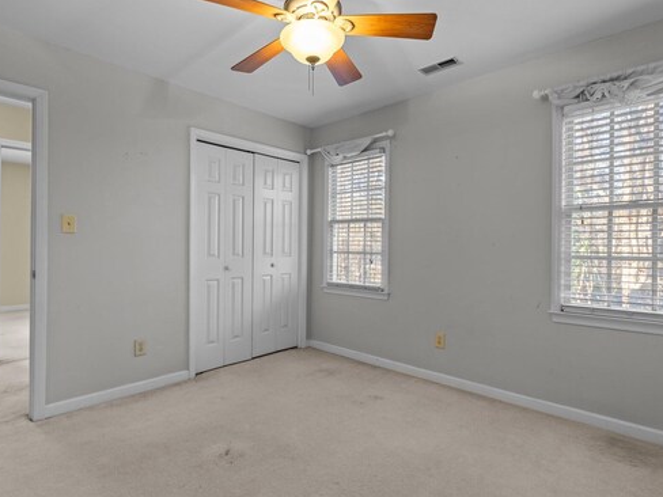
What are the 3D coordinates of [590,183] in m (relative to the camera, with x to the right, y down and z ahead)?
(1.69, -0.42, 2.66)

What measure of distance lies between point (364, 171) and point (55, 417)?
10.4 ft

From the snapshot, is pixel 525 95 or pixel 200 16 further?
pixel 525 95

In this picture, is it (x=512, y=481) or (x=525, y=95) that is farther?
(x=525, y=95)

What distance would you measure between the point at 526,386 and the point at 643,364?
732 millimetres

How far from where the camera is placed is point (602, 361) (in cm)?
262

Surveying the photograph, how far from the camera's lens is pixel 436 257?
11.3 feet

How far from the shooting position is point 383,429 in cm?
255

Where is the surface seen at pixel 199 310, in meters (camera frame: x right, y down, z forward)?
(-1.17, 0.55, 3.58)

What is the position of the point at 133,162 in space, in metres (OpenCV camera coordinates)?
(-1.53, -0.67, 3.11)

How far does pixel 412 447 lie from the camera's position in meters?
2.33

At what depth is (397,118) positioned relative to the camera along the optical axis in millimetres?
3723

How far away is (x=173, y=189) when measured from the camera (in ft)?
11.0

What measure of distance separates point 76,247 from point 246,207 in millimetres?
1559

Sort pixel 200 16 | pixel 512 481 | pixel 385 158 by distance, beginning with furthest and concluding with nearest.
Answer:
pixel 385 158
pixel 200 16
pixel 512 481

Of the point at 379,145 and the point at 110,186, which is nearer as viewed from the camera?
the point at 110,186

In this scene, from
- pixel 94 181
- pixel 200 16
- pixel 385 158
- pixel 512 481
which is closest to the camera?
pixel 512 481

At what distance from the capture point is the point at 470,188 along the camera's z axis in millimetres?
3240

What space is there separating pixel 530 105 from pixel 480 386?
2.14m

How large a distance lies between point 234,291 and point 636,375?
10.3 feet

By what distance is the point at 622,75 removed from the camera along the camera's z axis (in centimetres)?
249

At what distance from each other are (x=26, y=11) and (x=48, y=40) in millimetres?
325

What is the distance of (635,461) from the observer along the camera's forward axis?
7.27 ft
